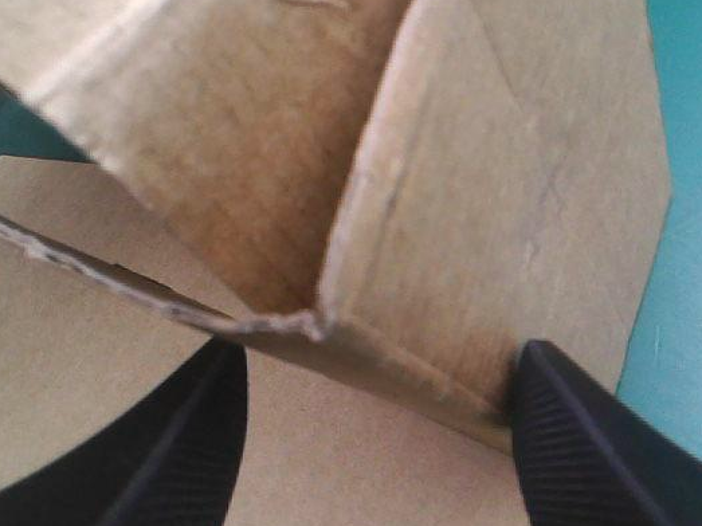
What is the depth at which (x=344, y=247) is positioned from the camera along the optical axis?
7.8 cm

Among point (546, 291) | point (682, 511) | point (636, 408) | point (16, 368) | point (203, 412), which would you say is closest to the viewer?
point (682, 511)

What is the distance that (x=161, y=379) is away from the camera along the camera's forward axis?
30.5cm

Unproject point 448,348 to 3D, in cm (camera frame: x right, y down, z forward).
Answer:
(1.5, 1.3, 10.4)

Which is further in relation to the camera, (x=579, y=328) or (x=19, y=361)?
(x=19, y=361)

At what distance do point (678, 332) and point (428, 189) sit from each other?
16.8cm

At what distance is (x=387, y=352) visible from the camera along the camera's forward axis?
9.0cm

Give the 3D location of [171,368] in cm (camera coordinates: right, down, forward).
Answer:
(-8.0, 4.7, 30.5)

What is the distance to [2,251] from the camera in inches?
15.15

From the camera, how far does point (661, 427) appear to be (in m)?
0.214

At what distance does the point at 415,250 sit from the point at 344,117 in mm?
20

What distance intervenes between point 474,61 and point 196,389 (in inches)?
2.42

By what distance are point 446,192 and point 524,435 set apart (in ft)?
0.156

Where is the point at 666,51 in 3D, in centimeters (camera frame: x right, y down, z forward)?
(12.5, -8.3, 25.4)

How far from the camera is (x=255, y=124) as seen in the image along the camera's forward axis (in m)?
0.077

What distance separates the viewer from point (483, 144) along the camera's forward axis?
0.098 m

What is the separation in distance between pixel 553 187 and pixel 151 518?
8.7cm

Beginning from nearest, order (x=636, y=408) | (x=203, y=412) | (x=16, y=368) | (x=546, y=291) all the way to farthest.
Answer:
1. (x=203, y=412)
2. (x=546, y=291)
3. (x=636, y=408)
4. (x=16, y=368)

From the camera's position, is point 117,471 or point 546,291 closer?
point 117,471

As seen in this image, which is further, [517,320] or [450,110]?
[517,320]

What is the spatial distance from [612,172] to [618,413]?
0.074 meters

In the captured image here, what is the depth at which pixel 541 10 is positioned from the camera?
0.103 meters

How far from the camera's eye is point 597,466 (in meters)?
0.084
